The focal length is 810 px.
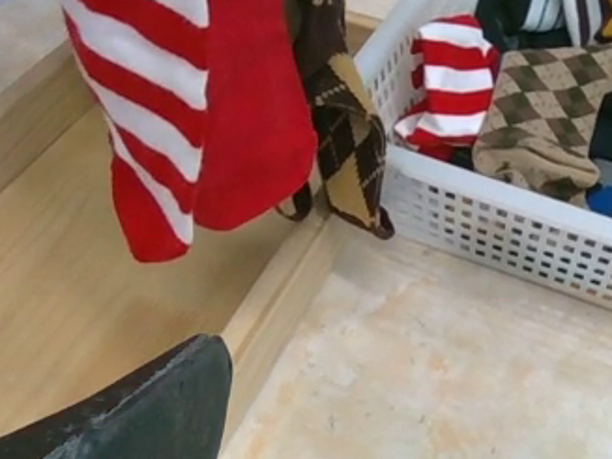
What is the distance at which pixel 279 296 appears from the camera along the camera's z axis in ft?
1.473

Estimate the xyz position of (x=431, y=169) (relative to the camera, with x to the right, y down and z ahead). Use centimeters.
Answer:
(6.8, -3.2, 42.8)

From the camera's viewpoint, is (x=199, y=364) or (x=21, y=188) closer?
(x=199, y=364)

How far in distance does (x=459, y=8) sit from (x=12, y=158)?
1.082 feet

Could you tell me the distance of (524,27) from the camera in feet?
2.121

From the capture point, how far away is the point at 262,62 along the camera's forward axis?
0.331 m

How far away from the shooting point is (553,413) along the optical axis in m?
0.441

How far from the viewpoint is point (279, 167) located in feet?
1.210

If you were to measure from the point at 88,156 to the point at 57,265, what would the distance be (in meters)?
0.097

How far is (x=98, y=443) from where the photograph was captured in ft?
0.332

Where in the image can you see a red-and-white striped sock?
(188, 29)

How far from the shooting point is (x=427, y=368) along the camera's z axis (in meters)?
0.465

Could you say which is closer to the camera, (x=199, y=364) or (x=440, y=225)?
(x=199, y=364)

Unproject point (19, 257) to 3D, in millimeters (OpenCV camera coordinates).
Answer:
(-170, 18, 527)

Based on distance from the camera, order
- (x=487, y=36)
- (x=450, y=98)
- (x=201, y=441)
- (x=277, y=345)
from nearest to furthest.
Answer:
(x=201, y=441) → (x=277, y=345) → (x=450, y=98) → (x=487, y=36)

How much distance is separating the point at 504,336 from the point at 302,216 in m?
0.141

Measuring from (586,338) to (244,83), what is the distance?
273 millimetres

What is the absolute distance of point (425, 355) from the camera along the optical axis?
47.2 centimetres
